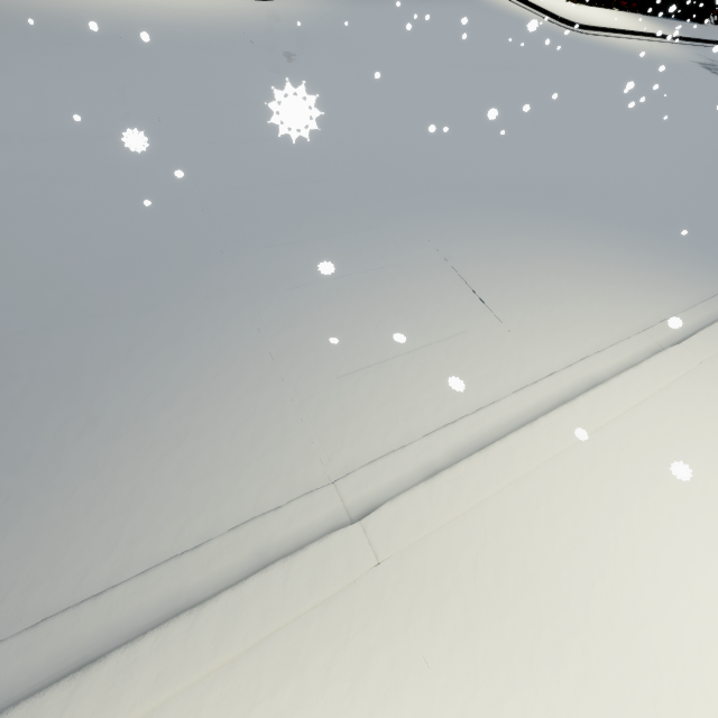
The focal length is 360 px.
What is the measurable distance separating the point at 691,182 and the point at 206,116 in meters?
11.5

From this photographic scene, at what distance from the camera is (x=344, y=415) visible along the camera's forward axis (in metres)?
3.64

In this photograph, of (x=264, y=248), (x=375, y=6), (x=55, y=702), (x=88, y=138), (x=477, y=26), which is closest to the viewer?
(x=55, y=702)

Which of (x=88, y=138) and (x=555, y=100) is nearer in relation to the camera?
(x=88, y=138)

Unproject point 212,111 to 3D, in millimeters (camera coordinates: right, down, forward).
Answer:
(-2751, -4648, 6746)

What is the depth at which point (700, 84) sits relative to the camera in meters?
16.1

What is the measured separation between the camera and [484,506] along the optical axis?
3.08 m

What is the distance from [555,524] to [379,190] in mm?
5505

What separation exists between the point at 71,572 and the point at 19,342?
2.27 m

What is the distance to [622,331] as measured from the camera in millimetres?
5195

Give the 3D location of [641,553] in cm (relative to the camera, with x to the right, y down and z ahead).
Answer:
(243, 168, 309)

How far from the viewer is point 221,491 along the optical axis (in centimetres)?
303

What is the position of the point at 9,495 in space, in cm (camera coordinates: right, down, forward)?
(-267, 104, 275)

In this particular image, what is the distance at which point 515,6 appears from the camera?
1923 cm

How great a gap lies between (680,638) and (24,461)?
5.34 meters

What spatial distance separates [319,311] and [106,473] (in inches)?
103

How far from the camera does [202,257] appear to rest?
14.9 feet

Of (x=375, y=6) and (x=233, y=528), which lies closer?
(x=233, y=528)

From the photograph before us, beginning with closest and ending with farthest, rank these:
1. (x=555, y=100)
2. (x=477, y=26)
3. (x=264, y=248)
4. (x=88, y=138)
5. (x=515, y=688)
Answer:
(x=515, y=688) < (x=264, y=248) < (x=88, y=138) < (x=555, y=100) < (x=477, y=26)

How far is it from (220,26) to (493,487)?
12.7m

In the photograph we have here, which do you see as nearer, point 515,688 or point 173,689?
point 173,689

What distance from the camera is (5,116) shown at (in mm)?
5516

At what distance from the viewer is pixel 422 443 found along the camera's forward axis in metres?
3.53
